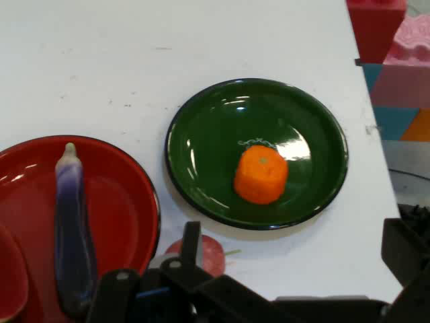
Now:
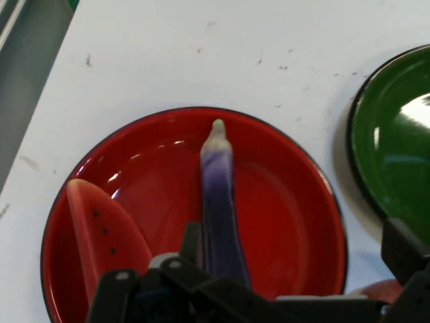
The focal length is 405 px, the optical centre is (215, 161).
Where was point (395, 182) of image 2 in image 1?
[201, 177]
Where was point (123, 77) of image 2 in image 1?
[0, 120]
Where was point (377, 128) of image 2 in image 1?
[188, 141]
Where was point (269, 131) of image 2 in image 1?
[108, 149]
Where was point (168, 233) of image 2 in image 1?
[33, 233]
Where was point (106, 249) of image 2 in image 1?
out of view
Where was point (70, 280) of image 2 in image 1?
out of view
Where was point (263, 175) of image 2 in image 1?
[109, 182]
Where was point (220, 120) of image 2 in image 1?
[71, 143]
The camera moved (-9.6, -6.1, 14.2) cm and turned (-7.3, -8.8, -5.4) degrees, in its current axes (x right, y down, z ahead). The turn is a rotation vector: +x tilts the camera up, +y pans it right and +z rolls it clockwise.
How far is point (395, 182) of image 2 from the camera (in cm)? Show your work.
Match in image 1: (201, 177)
Lens distortion: small
Without the rotation = (201, 177) rotated by (7.3, 8.8, 5.4) degrees = (264, 127)
Parallax in x = 264 - 395 = -131 px
Pixels from centre = 264 - 215 = 49 px
Depth = (focal length × move right - pixels from centre × move ahead) / parallax = (405 × (-9.6) - 49 × 14.2) / (-131) = (-3888 - 695.8) / (-131) = -4583.8 / (-131) = 35.0 cm
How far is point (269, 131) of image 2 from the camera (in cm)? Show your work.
Match in image 1: (108, 149)
Lens distortion: small
Without the rotation = (108, 149) rotated by (7.3, 8.8, 5.4) degrees = (175, 91)
Parallax in x = 175 - 269 = -94 px
Pixels from centre = 175 - 215 = -40 px
Depth = (focal length × move right - pixels from centre × move ahead) / parallax = (405 × (-9.6) - (-40) × 14.2) / (-94) = (-3888 - (-568)) / (-94) = -3320 / (-94) = 35.3 cm
